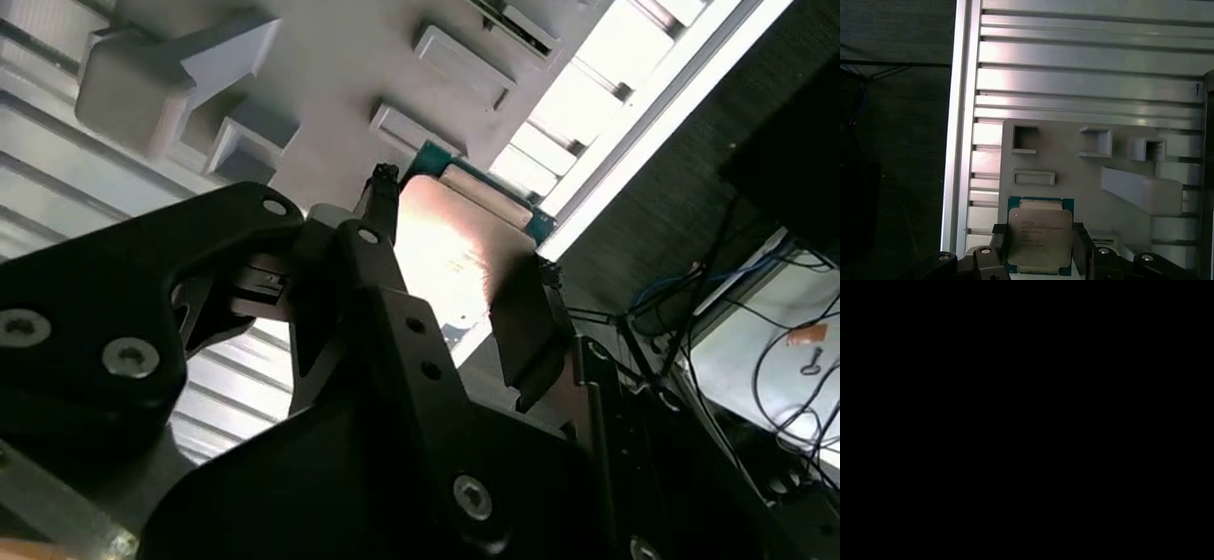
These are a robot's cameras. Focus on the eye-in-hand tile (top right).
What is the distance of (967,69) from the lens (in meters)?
0.339

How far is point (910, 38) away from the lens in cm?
120.2

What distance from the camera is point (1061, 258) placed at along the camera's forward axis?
0.495 ft

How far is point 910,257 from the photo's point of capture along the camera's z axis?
1.153 m

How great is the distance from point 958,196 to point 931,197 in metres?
0.926

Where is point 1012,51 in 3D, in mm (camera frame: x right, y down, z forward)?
(-19, -132, 336)

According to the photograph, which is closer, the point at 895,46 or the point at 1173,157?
the point at 1173,157

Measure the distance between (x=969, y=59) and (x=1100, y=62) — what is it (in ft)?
0.623

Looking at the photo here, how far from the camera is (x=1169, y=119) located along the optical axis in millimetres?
333

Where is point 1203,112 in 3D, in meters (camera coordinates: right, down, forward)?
(0.252, -0.043, 0.325)

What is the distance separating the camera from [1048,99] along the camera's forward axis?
0.335m

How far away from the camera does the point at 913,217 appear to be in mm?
1156

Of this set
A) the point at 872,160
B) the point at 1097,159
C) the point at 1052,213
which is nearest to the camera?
the point at 1052,213

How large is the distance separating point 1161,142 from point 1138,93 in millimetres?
84

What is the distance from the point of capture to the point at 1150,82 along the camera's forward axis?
0.335 meters

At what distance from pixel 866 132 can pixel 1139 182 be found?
134.0 cm

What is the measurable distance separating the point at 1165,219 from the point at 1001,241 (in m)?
0.299

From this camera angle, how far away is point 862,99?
1.121 metres

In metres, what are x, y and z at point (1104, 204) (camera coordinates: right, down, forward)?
(0.111, 0.087, 0.324)

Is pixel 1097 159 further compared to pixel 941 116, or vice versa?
pixel 941 116

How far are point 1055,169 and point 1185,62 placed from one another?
24.6 centimetres

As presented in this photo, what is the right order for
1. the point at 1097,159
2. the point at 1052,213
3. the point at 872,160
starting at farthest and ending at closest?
the point at 872,160 > the point at 1097,159 > the point at 1052,213

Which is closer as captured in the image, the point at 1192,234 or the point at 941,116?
the point at 1192,234
